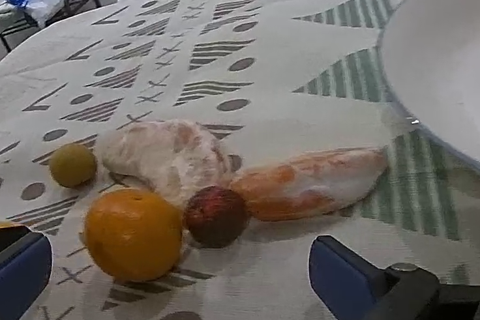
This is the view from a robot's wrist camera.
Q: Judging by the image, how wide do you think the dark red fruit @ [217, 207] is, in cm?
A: 2.7 cm
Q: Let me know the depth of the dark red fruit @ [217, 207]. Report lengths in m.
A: 0.196 m
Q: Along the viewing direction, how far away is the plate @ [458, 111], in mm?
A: 199 mm
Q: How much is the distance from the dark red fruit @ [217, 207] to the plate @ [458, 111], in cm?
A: 12.0 cm
